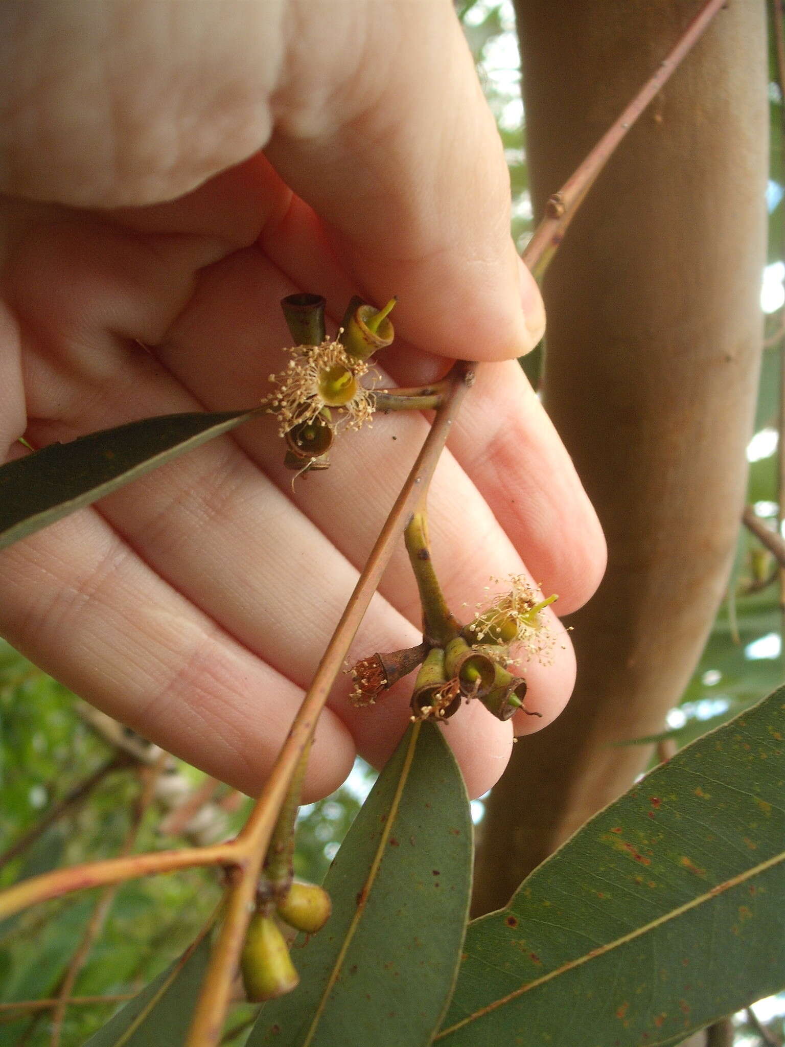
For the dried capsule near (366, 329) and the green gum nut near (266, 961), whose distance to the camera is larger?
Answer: the dried capsule
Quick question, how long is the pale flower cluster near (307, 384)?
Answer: 1.5 cm
